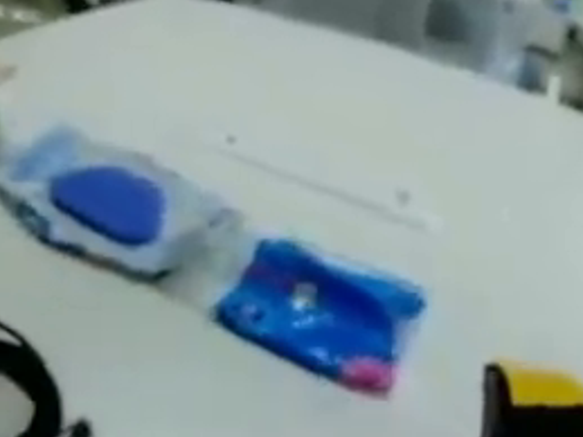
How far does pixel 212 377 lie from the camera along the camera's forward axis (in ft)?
0.94

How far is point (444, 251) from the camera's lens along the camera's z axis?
0.43m

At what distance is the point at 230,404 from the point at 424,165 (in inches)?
15.02

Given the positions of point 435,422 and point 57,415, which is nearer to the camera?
point 57,415

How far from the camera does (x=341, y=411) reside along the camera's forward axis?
28.5 centimetres

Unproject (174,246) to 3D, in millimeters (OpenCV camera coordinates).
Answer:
(-89, 22, 358)

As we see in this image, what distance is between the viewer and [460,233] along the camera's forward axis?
458 millimetres

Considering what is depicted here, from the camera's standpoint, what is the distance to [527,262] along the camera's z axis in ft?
1.44

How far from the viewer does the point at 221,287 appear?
35.1cm

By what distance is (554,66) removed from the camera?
4.04 metres

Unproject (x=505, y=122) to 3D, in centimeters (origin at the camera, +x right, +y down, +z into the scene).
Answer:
(35.7, -14.3, 72.1)

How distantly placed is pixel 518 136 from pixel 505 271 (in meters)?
0.35

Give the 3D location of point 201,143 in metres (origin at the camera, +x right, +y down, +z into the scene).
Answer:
(-0.097, -0.082, 0.507)

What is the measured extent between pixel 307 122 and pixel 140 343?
37.4 cm

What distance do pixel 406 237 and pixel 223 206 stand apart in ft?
0.56

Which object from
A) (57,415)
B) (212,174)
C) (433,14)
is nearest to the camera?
(57,415)

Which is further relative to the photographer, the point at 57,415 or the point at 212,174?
the point at 212,174

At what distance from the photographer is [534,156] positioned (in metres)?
0.64

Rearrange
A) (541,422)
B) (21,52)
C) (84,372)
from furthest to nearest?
1. (21,52)
2. (84,372)
3. (541,422)

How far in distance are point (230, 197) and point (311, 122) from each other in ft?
0.65

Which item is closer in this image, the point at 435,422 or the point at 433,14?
the point at 435,422

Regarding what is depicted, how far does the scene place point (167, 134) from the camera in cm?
51.3

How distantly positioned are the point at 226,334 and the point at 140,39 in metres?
0.62
